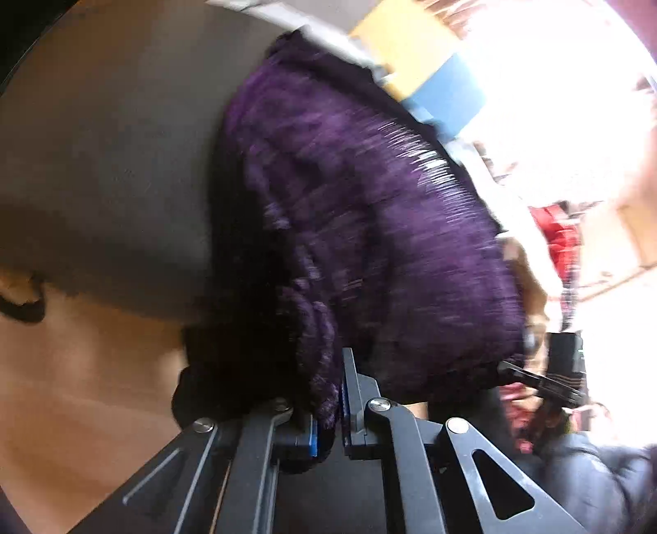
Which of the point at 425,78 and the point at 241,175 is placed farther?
the point at 425,78

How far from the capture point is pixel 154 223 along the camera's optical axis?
88 millimetres

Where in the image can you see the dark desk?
(107, 164)

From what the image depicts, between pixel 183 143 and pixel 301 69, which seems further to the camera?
pixel 301 69

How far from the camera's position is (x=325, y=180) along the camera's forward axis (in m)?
0.14

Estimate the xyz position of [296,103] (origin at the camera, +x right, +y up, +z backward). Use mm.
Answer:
(-25, 147, -165)

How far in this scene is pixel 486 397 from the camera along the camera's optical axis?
288mm

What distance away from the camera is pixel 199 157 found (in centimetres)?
11.0

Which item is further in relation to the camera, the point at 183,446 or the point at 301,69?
the point at 301,69

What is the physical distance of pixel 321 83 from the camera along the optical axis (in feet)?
0.69

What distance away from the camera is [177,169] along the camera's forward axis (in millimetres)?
101

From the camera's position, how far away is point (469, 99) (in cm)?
82.8

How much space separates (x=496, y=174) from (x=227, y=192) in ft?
5.73

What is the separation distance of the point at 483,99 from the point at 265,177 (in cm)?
137.9

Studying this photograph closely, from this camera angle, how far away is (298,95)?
0.17 m

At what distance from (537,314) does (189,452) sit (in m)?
0.60

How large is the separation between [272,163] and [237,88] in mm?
101

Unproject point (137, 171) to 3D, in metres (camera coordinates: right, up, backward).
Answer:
(-0.095, 0.057, -0.090)
